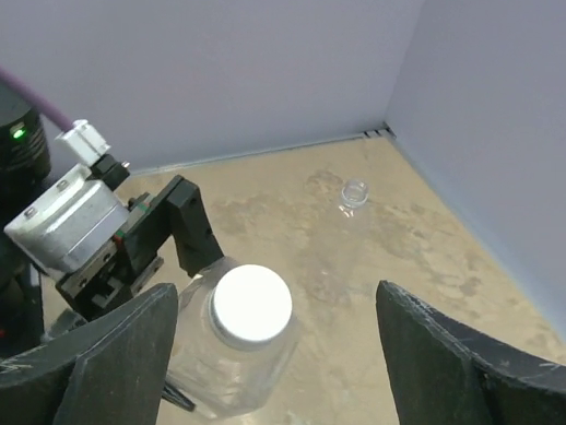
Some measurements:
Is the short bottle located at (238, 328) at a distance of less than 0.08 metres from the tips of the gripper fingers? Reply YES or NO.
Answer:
YES
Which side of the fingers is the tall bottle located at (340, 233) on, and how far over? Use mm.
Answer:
Seen from the wrist camera, the tall bottle located at (340, 233) is offset from the fingertips by 78 millimetres right.
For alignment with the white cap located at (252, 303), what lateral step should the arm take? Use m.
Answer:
I need to move sideways to line up with the white cap located at (252, 303), and the move is 0.01 metres left.
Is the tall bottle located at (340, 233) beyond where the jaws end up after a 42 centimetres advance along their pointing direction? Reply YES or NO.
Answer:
NO
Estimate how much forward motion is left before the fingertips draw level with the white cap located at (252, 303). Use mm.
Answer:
The gripper's remaining advance to be level with the white cap located at (252, 303) is 25 millimetres.
